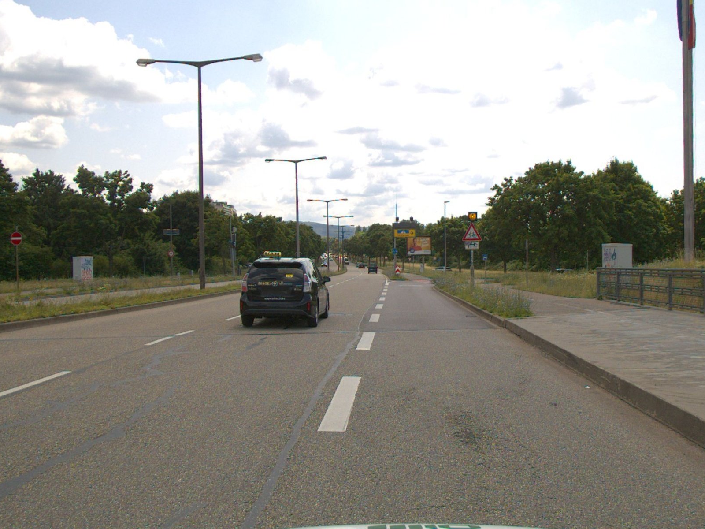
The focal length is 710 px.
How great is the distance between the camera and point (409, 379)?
30.6 feet

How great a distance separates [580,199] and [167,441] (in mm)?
71916

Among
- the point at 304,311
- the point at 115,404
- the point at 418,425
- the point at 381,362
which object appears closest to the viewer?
the point at 418,425

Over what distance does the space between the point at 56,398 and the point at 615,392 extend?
6.38 metres

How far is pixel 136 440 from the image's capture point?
608 cm

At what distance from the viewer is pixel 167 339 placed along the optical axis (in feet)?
44.1

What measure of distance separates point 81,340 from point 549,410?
30.0 feet

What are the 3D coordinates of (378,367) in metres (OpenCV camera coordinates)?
(0.37, 1.40, 10.19)

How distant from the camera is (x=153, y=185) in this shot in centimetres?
7969

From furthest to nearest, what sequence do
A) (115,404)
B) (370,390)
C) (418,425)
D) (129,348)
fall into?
(129,348) > (370,390) > (115,404) > (418,425)

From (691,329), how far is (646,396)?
20.5 feet

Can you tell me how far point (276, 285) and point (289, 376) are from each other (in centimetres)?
608

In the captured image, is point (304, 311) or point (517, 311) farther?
point (517, 311)

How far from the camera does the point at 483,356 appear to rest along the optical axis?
1150 centimetres

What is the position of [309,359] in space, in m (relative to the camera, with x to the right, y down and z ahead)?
(-0.66, 1.38, 10.85)

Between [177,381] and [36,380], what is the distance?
1.72 meters

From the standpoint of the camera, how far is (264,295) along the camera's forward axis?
15.4 m

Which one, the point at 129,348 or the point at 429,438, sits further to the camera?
the point at 129,348

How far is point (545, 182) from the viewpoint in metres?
75.5

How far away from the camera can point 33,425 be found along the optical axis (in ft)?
21.6

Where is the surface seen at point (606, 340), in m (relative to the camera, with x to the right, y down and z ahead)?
(4.32, 1.23, 11.92)

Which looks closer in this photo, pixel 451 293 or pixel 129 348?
pixel 129 348

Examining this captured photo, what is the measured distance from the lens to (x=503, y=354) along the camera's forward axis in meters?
11.9
